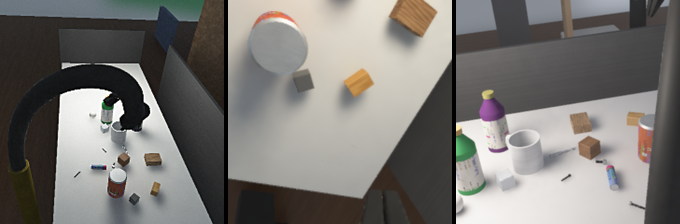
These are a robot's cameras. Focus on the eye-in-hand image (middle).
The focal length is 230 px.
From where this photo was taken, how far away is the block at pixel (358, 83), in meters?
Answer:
0.443 m
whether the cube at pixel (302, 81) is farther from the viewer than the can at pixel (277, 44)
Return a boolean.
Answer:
true
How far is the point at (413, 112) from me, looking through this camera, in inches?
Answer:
21.7 in
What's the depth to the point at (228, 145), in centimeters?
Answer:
47.0 cm
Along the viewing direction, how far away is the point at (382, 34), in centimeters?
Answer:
44.2 cm
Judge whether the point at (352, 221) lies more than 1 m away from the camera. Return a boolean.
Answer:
true
